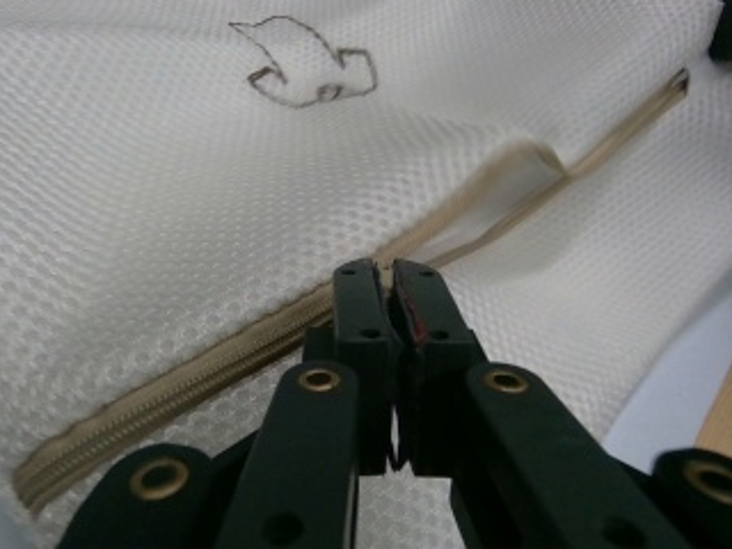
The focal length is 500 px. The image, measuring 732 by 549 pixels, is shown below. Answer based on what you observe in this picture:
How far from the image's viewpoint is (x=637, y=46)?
0.215 metres

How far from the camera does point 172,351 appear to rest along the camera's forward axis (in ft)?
0.305

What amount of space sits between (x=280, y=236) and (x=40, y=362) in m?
0.061

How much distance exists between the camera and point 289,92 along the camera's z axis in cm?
20.2

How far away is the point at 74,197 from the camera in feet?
0.435

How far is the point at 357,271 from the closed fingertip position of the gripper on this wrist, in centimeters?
1.4

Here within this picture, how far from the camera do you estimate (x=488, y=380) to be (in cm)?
7.3

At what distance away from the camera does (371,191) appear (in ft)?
0.468

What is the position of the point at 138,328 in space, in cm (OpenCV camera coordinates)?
(-4.6, 1.1, 9.7)

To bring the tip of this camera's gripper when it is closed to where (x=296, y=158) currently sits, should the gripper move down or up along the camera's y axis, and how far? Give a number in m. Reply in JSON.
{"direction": "up", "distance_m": 0.048}

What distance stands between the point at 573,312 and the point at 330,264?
0.097 metres

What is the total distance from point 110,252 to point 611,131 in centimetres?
19.7

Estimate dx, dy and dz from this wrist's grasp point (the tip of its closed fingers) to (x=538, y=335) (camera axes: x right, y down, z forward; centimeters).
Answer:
(5.2, 1.1, 4.5)

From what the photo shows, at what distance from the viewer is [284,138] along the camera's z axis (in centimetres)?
18.2

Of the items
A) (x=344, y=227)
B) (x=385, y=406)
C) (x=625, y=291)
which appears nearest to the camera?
(x=385, y=406)

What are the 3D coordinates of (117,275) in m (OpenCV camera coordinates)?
(-0.059, 0.000, 0.115)

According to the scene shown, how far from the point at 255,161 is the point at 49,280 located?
83mm

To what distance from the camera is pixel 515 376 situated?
74mm

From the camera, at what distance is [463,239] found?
164mm

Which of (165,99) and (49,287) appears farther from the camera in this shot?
(165,99)

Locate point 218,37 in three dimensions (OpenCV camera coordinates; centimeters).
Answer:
(-6.2, -9.9, 20.4)

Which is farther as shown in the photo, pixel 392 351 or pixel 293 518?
pixel 392 351

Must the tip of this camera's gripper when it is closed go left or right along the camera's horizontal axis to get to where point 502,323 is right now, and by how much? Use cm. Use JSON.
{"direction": "right", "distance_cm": 3.8}

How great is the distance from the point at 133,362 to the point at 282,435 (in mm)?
45

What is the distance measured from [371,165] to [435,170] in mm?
21

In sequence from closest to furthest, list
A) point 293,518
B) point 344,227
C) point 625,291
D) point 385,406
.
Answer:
point 293,518
point 385,406
point 344,227
point 625,291

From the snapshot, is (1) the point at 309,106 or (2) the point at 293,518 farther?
(1) the point at 309,106
